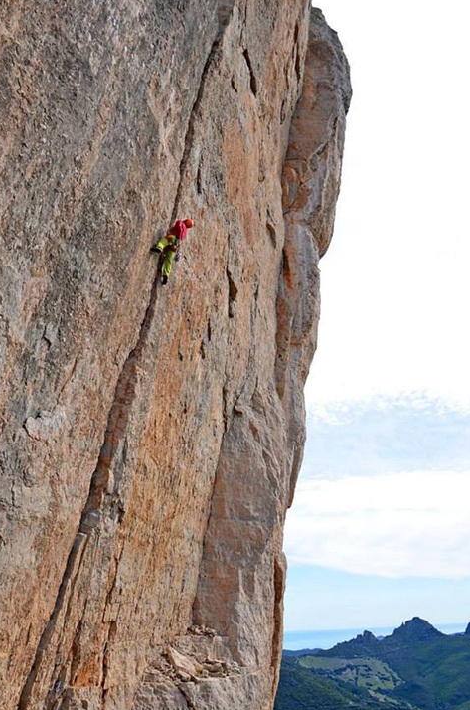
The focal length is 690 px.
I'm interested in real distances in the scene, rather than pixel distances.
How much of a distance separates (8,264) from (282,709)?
158 feet

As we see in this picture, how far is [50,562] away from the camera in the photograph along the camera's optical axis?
6.98 m

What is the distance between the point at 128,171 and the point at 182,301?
2.20 metres

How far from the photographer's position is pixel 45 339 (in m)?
6.70

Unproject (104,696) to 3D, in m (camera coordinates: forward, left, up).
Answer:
(7.91, 1.48, -3.88)

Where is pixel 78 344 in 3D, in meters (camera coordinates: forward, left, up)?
(7.21, 1.63, 0.11)

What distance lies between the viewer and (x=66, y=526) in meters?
7.23

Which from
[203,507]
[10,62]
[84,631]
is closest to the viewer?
[10,62]

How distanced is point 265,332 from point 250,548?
414cm

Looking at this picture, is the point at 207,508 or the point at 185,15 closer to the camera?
the point at 185,15

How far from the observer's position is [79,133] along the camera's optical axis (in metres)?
6.92

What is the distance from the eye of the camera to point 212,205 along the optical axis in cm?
1033

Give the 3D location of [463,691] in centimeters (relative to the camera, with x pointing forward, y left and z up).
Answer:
(7617, -2487, -3660)

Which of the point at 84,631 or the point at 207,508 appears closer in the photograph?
the point at 84,631

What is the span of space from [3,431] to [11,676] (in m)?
2.36

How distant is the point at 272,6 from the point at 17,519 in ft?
33.9

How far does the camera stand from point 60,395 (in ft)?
22.9

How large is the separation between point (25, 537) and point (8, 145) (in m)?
3.62

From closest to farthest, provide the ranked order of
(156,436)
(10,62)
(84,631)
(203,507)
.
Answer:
(10,62), (84,631), (156,436), (203,507)

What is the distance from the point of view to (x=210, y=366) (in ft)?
34.7

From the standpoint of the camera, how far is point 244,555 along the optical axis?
11312mm

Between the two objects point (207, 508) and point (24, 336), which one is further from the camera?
point (207, 508)

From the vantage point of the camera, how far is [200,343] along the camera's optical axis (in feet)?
33.2
